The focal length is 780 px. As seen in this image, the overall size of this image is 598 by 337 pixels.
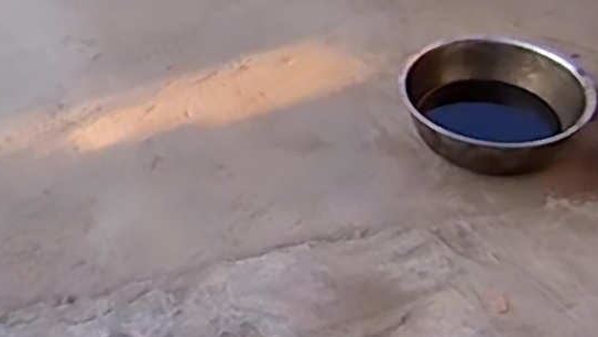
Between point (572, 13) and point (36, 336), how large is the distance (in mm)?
1123

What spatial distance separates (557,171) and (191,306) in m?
0.606

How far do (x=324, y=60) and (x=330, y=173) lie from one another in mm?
286

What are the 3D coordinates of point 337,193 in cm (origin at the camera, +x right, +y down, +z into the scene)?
(5.7, 3.7, 123.4)

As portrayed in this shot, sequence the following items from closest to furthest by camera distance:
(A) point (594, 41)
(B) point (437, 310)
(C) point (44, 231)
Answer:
1. (B) point (437, 310)
2. (C) point (44, 231)
3. (A) point (594, 41)

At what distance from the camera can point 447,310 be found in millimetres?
1054

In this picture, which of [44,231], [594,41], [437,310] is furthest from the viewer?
[594,41]

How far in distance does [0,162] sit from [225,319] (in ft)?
1.652

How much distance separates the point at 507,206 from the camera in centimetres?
118.5

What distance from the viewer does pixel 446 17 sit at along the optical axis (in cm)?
155.2

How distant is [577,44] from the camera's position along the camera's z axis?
151.1cm

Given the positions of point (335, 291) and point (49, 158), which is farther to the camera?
point (49, 158)

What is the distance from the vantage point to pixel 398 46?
5.122 ft

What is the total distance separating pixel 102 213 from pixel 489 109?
2.146 ft

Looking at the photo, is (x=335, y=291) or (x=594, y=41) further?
(x=594, y=41)

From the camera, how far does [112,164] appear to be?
1.228 m

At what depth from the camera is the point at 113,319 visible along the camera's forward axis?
1004 millimetres

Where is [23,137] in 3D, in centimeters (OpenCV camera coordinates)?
(-46.2, -5.1, 126.7)

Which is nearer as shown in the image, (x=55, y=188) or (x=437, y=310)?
(x=437, y=310)

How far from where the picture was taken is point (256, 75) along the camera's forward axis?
145.1 cm

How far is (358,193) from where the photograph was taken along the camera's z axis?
123.2 centimetres

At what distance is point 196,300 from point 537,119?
0.659 meters

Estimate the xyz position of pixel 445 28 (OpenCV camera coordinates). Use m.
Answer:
(0.282, -0.275, 1.559)
